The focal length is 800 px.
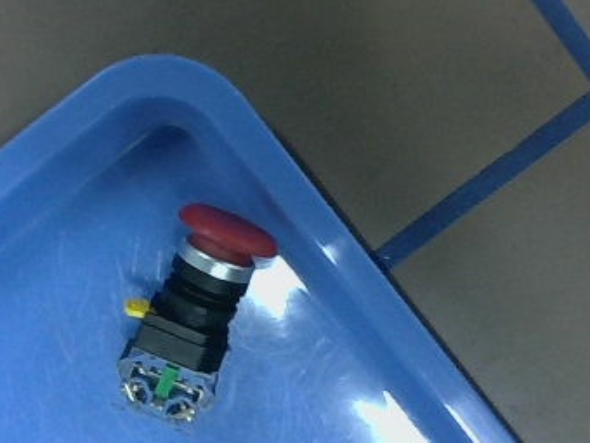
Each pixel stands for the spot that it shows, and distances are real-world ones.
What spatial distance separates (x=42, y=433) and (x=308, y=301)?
0.12 m

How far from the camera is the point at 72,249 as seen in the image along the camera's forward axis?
1.009 feet

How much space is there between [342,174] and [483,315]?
81 mm

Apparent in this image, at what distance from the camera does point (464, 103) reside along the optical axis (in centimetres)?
31.6

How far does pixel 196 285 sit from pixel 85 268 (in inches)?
2.12

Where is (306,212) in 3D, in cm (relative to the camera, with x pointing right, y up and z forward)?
(0.4, 0.3, 28.4)

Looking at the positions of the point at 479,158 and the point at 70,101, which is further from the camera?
the point at 479,158

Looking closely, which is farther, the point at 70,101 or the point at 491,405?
the point at 491,405

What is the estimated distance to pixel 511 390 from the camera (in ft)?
1.09

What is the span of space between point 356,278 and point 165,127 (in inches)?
3.63

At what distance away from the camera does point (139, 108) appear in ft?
0.94

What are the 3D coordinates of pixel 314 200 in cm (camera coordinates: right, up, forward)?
(0.7, 0.7, 28.4)

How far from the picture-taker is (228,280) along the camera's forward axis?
0.924 feet

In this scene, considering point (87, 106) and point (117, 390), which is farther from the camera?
point (117, 390)

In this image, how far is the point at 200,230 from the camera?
27.6 cm

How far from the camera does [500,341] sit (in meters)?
0.33

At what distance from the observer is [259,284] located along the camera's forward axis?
31.1 cm

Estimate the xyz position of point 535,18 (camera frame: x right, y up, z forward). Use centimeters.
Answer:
(9.4, 8.0, 31.4)

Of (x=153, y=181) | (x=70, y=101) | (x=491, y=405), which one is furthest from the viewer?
(x=491, y=405)

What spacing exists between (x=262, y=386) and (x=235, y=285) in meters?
0.05

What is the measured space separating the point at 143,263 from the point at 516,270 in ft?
0.49

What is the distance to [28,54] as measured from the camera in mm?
303

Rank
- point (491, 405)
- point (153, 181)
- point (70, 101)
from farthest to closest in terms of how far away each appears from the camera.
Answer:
point (491, 405), point (153, 181), point (70, 101)
